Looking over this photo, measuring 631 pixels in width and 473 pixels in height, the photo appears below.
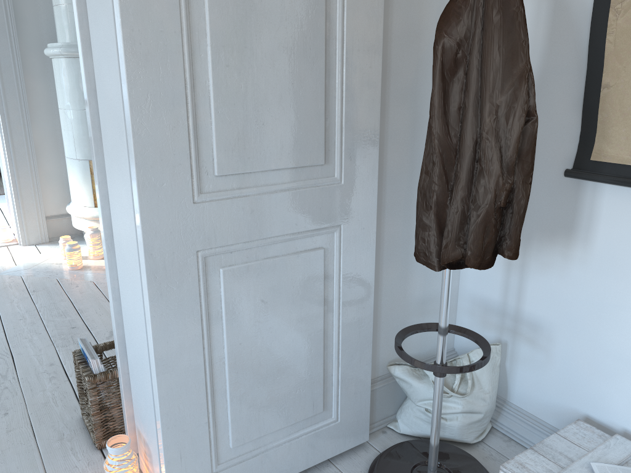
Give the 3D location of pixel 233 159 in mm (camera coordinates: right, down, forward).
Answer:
(-188, -200, 1260)

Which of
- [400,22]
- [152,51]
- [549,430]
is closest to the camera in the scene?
[152,51]

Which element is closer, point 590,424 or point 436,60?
point 436,60

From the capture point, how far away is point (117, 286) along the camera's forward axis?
155 cm

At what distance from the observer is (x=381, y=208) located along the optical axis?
167cm

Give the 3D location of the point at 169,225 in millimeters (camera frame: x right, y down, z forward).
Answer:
(-323, -48, 1213)

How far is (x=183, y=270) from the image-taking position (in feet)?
4.13

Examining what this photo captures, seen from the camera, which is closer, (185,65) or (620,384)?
(185,65)

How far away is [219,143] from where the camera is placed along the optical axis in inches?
48.5

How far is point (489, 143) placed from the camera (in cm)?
116

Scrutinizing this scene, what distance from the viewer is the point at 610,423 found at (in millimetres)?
1581

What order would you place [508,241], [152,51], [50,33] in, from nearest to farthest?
[152,51] < [508,241] < [50,33]

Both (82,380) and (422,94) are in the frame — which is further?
(82,380)

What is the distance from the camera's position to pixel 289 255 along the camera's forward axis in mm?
1416

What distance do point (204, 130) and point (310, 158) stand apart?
0.29 metres

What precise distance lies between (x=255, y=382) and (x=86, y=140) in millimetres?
2631

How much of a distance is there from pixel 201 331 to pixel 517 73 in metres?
0.91

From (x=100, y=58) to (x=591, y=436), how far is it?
1603mm

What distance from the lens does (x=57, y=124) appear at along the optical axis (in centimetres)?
385

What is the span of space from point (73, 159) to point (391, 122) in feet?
8.84

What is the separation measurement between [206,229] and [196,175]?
13cm

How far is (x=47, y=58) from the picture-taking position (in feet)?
12.2

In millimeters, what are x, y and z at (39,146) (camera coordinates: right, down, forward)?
(-1930, -700, 3815)
